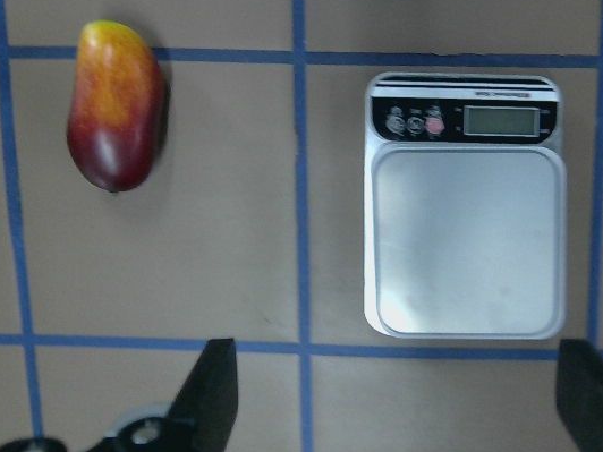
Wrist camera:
<question>What's the biggest dimension of the mango? (Unit: mm)</question>
<answer>125 millimetres</answer>
<question>depth of the mango
(Unit: mm)</question>
<answer>393 millimetres</answer>
